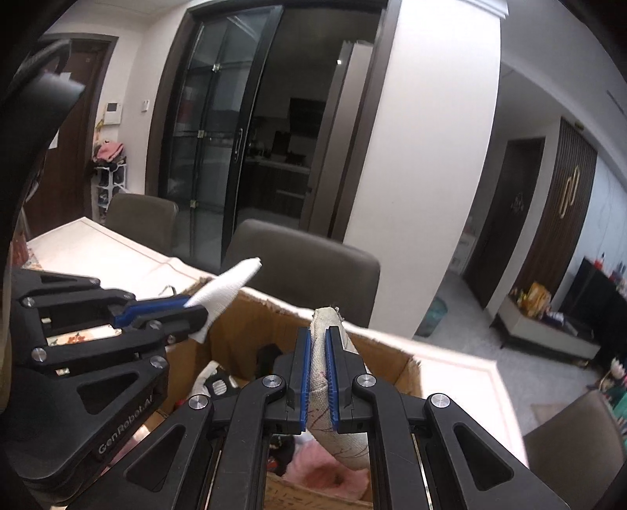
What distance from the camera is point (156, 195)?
1.552 meters

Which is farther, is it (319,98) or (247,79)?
(319,98)

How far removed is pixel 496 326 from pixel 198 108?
124.79 inches

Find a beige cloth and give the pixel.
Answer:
[325, 323]

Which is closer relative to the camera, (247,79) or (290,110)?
(247,79)

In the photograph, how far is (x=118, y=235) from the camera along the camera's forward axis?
1.857ft

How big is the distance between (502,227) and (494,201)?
544 millimetres

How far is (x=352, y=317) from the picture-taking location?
0.526 m

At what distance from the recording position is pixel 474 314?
214.5 cm

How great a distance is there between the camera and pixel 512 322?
1585 mm

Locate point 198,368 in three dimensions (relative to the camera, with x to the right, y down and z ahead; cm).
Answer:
(-15.4, 12.6, 26.6)

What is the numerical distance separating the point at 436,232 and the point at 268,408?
1248 millimetres

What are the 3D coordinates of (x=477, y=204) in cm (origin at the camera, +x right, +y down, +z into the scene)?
(239.9, -98.7, 294.3)

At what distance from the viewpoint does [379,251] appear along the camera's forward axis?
124.7 cm

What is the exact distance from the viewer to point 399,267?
1252 mm

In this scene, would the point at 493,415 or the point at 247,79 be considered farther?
the point at 247,79

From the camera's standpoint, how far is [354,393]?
7.5 centimetres

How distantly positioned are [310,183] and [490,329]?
2.182 meters
